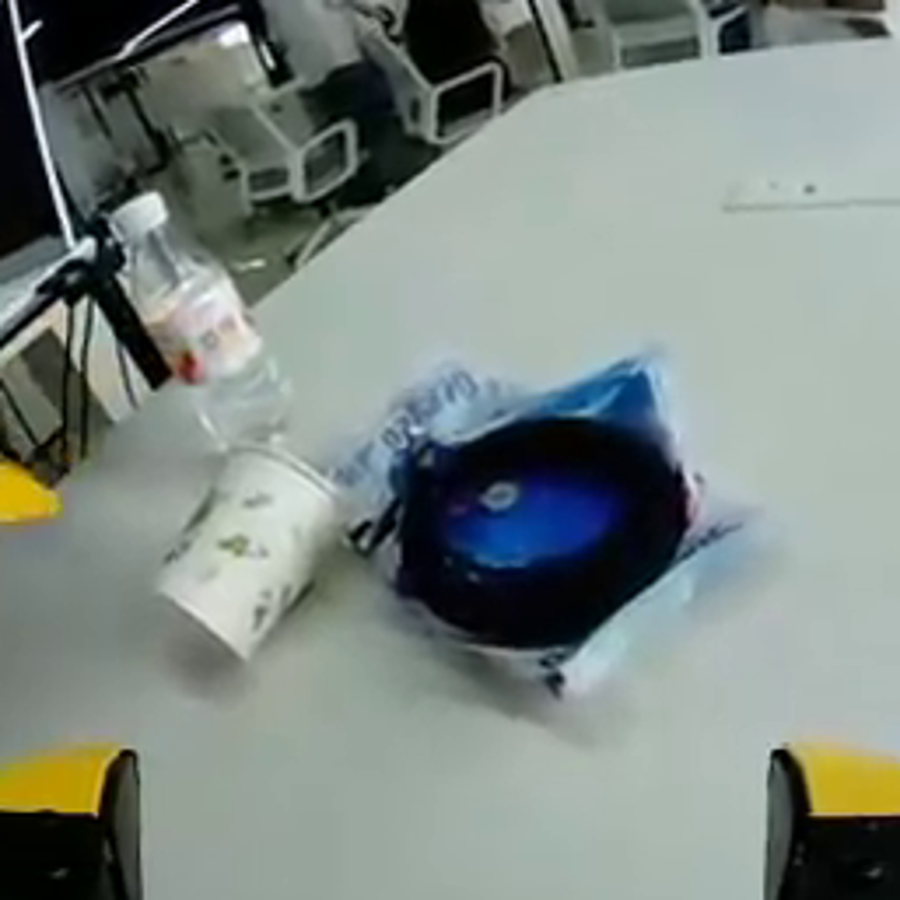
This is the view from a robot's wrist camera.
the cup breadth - 6 centimetres
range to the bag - 28 centimetres
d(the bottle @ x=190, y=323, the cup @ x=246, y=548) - 16 centimetres
